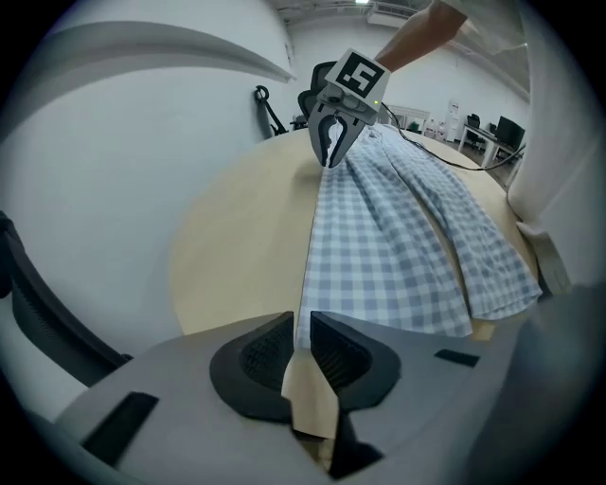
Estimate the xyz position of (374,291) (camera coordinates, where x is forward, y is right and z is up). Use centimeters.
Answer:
(13.2, 7.1, -5.0)

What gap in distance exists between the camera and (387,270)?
14.3 cm

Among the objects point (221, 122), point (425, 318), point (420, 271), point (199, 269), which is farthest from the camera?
point (221, 122)

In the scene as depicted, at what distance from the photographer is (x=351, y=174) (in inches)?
10.59

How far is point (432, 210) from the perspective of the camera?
182 millimetres

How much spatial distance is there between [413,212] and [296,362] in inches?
9.63

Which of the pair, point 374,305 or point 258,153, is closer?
point 374,305

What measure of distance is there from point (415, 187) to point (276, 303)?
30.0 cm

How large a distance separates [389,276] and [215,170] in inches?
39.84

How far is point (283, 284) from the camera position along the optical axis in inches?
5.99

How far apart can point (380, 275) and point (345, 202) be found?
12.7 cm

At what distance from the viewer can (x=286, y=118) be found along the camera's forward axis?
154.8 centimetres

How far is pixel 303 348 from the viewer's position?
11.1cm

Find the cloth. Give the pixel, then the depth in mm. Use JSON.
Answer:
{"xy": [399, 247], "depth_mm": 156}

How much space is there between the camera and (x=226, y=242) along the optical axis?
204mm

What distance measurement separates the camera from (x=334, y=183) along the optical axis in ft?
0.840

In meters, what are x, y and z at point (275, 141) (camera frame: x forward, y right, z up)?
(0.532, -0.123, 0.429)

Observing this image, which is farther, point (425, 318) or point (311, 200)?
point (311, 200)
